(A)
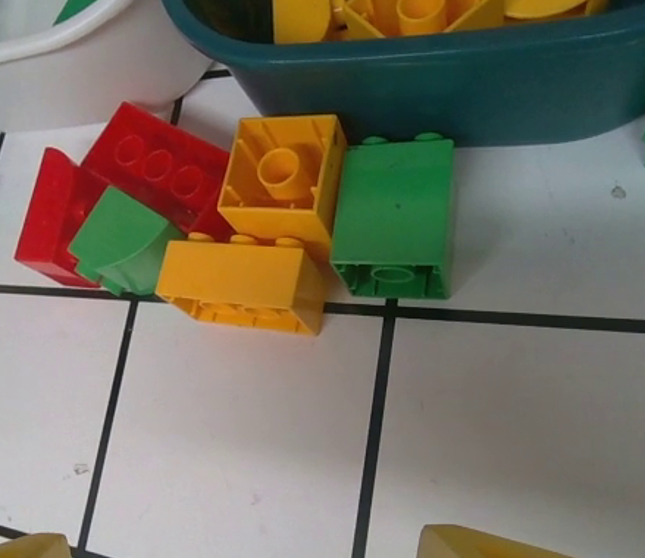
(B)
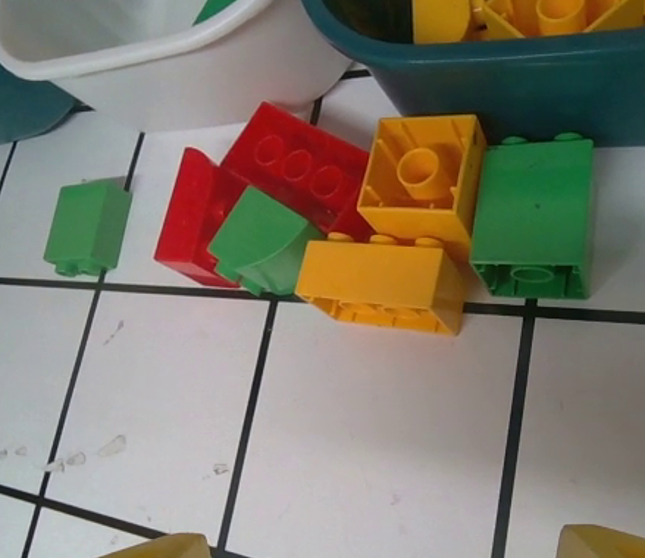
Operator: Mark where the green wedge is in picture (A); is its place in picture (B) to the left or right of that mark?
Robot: right
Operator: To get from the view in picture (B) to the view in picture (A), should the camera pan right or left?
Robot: right
